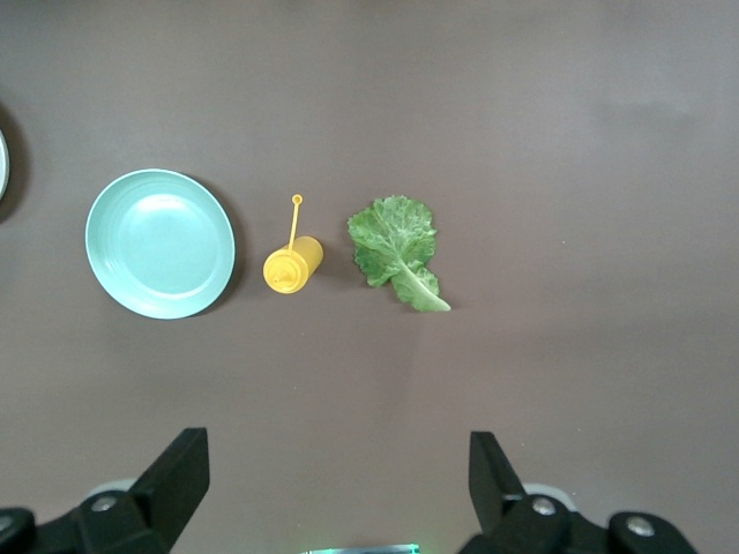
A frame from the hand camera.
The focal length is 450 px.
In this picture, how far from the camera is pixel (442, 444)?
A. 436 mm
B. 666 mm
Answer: B. 666 mm
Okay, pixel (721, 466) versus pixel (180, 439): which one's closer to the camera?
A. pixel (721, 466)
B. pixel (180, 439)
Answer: B. pixel (180, 439)
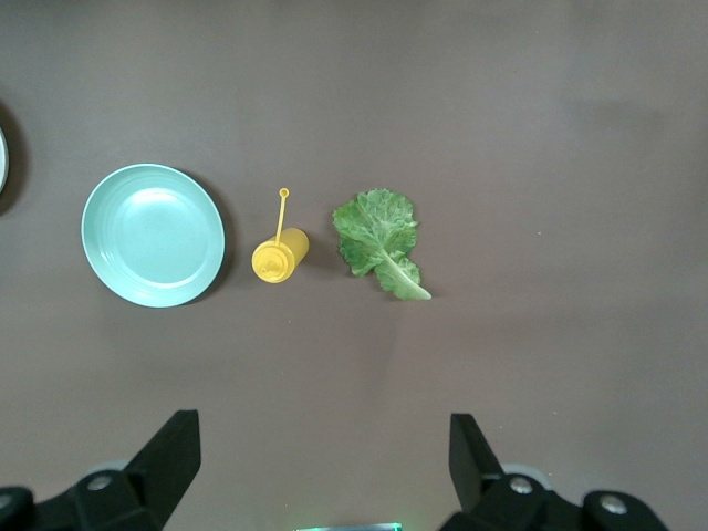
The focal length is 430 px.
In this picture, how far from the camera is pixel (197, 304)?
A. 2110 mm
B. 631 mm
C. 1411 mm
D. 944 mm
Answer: B. 631 mm
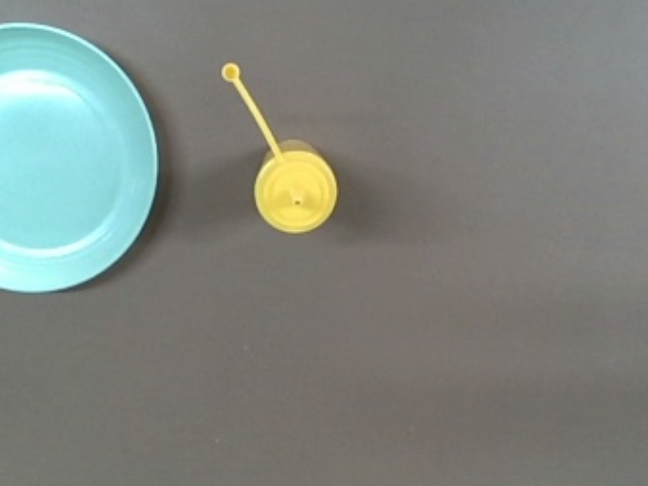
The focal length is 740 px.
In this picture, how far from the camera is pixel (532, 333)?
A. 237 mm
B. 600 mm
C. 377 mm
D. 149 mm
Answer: B. 600 mm
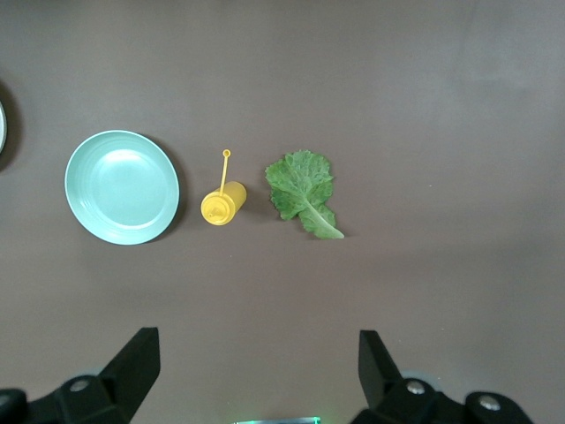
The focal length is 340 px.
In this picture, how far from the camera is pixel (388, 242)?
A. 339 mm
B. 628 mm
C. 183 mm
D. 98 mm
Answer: B. 628 mm
